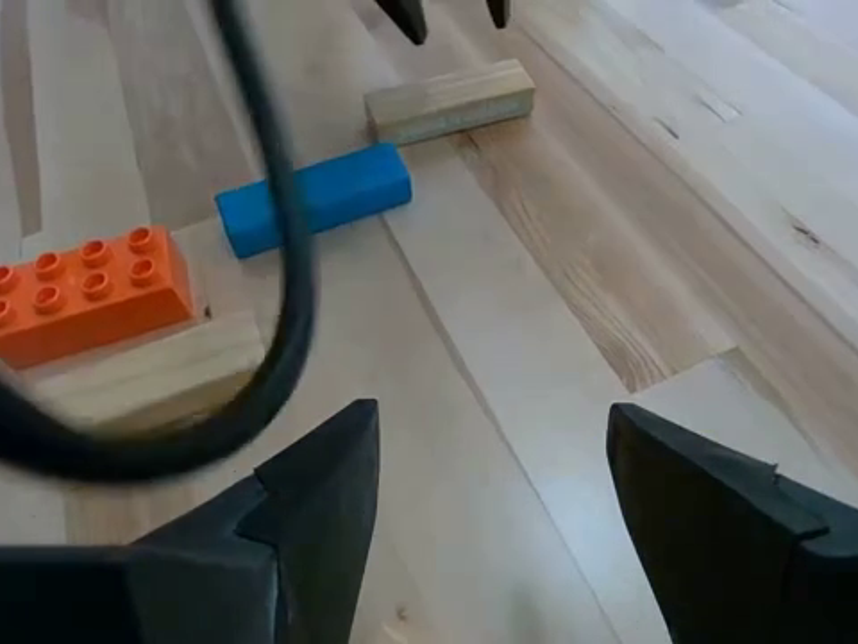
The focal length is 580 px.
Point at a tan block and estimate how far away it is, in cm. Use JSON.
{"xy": [451, 102], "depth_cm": 25.7}
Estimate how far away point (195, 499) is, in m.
0.18
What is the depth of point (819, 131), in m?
0.26
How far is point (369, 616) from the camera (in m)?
0.16
